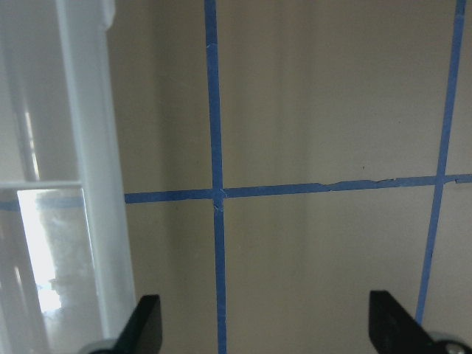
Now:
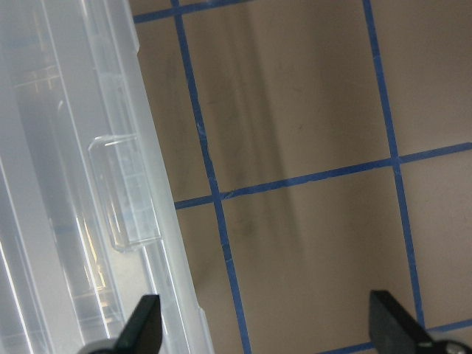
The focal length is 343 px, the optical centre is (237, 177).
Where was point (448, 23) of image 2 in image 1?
[321, 16]
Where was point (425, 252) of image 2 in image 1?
[240, 303]
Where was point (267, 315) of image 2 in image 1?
out of view
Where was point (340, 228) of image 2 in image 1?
[134, 266]
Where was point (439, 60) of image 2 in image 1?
[300, 68]
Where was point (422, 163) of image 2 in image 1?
[253, 200]
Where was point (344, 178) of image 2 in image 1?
[145, 205]
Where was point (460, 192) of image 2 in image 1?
[295, 241]
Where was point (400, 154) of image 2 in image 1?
[225, 185]
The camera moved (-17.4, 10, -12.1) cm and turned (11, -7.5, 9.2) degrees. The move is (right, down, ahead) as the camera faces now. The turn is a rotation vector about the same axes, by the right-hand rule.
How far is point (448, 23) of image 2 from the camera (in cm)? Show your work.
Match in image 1: (321, 16)
Lens distortion: small
Corrected for the turn = (321, 16) rotated by (-11, 7.5, -9.2) degrees = (341, 72)
Shift in x = 341 - 448 = -107 px
Pixels from centre = 341 - 237 = 104 px
Depth = (focal length * move right - pixels from centre * move ahead) / shift = (343 * (-17.4) - 104 * (-12.1)) / (-107) = (-5968.2 - (-1258.4)) / (-107) = -4709.8 / (-107) = 44.0 cm
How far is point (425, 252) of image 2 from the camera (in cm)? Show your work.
Match in image 1: (240, 303)
Lens distortion: small
Corrected for the turn = (240, 303) rotated by (-11, 7.5, -9.2) degrees = (316, 381)
Shift in y = 381 - 252 = 129 px
Pixels from centre = 381 - 177 = 204 px
Depth = (focal length * move down - pixels from centre * move ahead) / shift = (343 * 10 - 204 * (-12.1)) / 129 = (3430 - (-2468.4)) / 129 = 5898.4 / 129 = 45.7 cm
